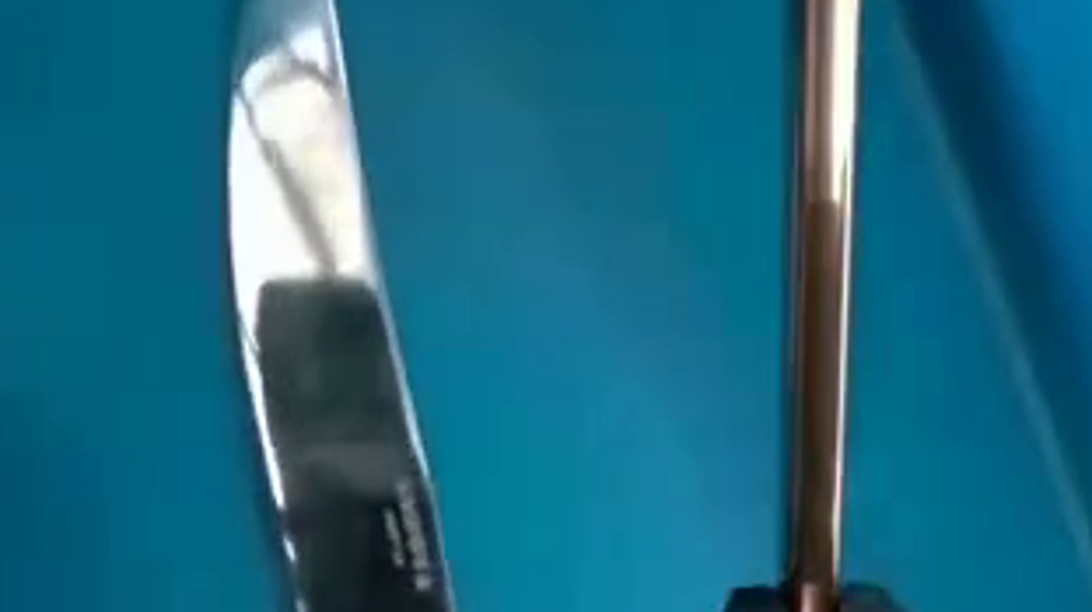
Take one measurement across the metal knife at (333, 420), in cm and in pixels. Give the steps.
Actual size ≈ 1.9 cm
Opposite edges: (260, 436), (411, 405)
Apparent size = √((411 − 260)² + (436 − 405)²) = 154 px
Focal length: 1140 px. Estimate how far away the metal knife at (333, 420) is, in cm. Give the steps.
Distance = focal length × actual size ÷ apparent size = 1140 × 1.9 ÷ 154 = 14.1 cm
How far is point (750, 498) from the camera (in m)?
0.171
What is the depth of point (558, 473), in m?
0.157
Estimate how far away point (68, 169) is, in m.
0.127
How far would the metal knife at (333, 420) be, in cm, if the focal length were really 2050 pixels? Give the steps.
Distance = focal length × actual size ÷ apparent size = 2050 × 1.9 ÷ 154 = 25.3 cm
